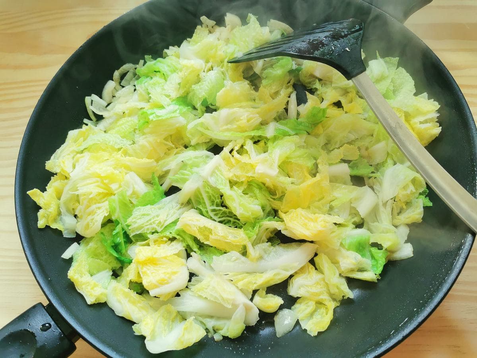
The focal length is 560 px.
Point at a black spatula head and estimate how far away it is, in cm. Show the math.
Location: (319, 46)
Edges: (229, 60), (360, 44)
Size in the image = √((360 - 229)² + (60 - 44)²) = 132 px
Actual size ≈ 8.0 cm
Distance = focal length · actual size / size in the image = 560 · 8.0 / 132 = 33.9 cm
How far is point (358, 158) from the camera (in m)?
0.363
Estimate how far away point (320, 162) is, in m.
0.352
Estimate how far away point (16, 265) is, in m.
0.372
